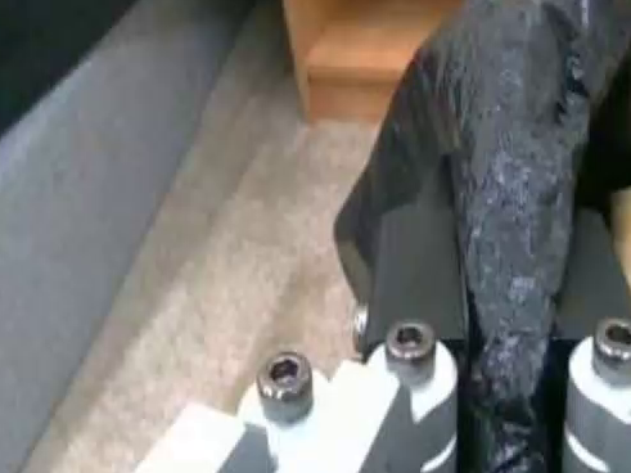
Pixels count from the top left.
Input: please estimate depth for the spot at pixel <346, 401>
No need to be exact.
Output: 8 cm
Input: Could you estimate how far the spot at pixel <174, 325> is from the camera? No need to be exact.
Output: 65 cm
Input: Is the spot at pixel <590, 292> more in the foreground than the spot at pixel <337, 34>? (Y/N)
Output: Y
Input: How far are the spot at pixel <9, 450> and the spot at pixel <337, 34> from each other? No need to be exact.
Output: 50 cm
Input: How far away does the spot at pixel <354, 88> sit from the point where this was shot? No need to be exact.
Output: 79 cm
Input: Tell me how far into the scene the spot at pixel <9, 450> sits, measured from the camera. No need to be exact.
Output: 56 cm
Input: Need depth of the spot at pixel <230, 356> from the camera. No need to be exact.
Output: 61 cm
